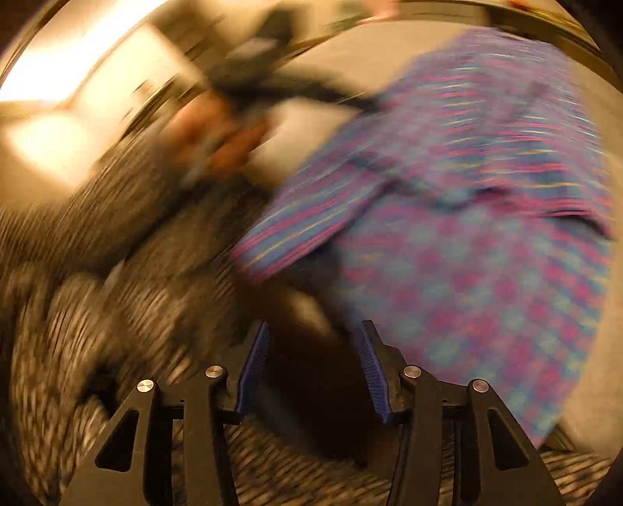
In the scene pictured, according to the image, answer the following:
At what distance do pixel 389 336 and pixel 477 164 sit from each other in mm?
215

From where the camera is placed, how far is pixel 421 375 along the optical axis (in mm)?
71

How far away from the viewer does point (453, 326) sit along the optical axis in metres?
0.17

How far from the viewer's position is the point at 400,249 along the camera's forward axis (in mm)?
220

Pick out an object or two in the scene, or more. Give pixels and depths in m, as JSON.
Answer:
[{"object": "shirt", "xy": [479, 241], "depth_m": 0.184}]

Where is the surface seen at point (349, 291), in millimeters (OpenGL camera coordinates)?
(37, -28, -226)

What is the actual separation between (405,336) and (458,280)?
0.224ft

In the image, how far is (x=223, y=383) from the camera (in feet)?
0.24

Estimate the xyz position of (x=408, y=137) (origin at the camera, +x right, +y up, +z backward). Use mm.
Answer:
(128, 163, -267)

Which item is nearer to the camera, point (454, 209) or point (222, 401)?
point (222, 401)

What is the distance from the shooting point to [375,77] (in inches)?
14.99

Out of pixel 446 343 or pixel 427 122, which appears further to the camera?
pixel 427 122

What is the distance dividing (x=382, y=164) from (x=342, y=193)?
0.06 m

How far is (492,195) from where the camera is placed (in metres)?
0.19

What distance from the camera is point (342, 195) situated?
0.26 metres

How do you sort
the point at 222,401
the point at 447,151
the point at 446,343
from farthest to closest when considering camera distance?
the point at 447,151 > the point at 446,343 > the point at 222,401

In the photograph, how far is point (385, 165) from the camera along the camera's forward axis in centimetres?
25.8

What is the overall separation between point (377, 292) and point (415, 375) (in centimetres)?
14.4
